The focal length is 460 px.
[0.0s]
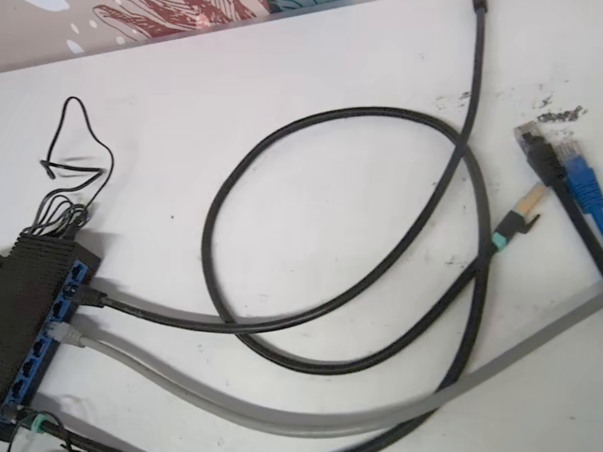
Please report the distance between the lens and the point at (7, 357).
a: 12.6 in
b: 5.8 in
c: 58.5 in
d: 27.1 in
a
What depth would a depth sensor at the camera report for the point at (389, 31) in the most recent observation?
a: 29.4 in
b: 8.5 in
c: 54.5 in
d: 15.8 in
d
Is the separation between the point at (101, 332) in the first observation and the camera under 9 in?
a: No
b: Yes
a
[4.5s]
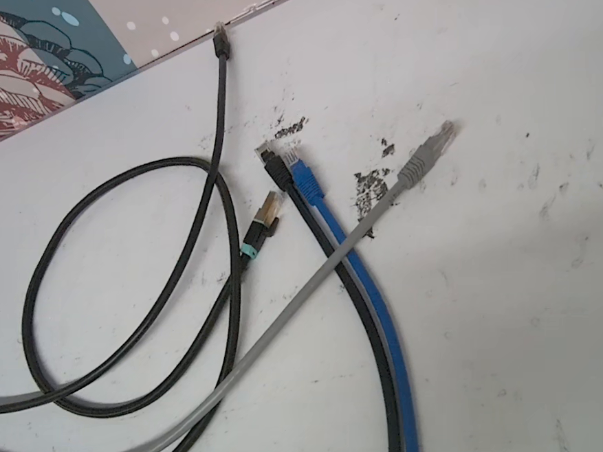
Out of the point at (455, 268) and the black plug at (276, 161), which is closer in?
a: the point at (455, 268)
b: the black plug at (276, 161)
a
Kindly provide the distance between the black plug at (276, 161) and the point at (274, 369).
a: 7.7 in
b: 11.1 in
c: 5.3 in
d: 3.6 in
c
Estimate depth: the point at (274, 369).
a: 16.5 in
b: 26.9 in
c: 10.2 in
c
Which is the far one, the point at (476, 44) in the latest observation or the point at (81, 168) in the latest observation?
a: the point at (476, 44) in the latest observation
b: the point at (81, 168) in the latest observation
b
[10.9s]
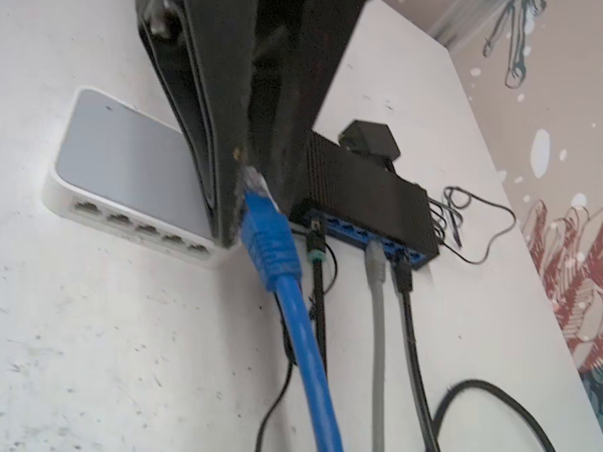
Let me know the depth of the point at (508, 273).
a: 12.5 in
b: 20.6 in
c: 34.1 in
b
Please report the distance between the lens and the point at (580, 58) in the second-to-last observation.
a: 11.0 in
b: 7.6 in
a
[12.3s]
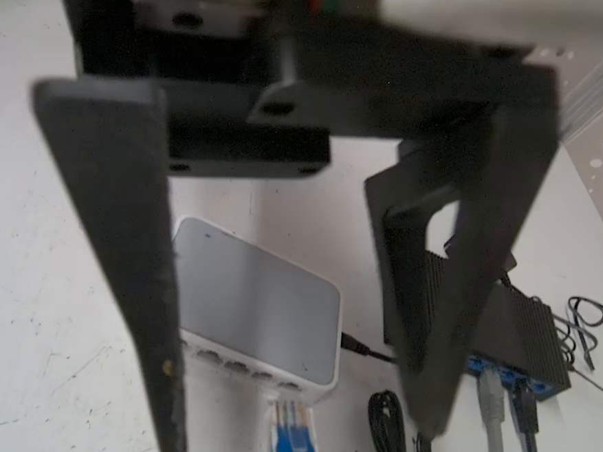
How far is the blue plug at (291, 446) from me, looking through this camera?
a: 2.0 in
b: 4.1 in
b
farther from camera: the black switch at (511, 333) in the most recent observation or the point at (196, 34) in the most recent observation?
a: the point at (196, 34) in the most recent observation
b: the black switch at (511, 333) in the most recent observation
b
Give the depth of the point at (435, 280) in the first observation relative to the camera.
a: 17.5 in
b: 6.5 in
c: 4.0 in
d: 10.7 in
d
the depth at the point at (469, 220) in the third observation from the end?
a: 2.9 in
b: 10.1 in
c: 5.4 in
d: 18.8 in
b
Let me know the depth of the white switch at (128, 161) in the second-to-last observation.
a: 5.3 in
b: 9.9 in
b
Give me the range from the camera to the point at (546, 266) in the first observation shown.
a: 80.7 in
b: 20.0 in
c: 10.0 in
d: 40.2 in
c
